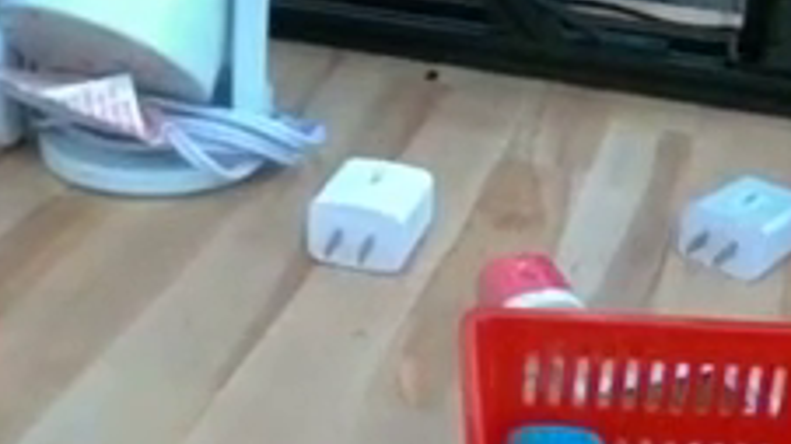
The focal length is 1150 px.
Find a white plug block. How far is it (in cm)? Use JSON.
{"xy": [372, 211], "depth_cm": 43.6}
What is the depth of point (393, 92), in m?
0.61
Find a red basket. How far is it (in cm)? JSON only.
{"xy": [743, 410], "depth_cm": 32.7}
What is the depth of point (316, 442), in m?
0.36
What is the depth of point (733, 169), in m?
0.55
